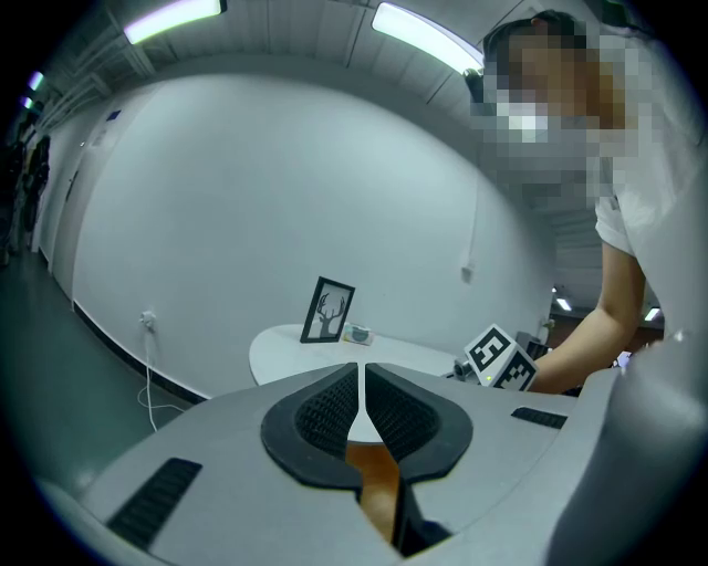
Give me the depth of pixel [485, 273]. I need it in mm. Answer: 1081
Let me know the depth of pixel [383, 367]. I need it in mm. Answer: 97
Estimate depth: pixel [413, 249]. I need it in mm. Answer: 910
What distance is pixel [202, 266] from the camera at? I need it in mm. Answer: 647
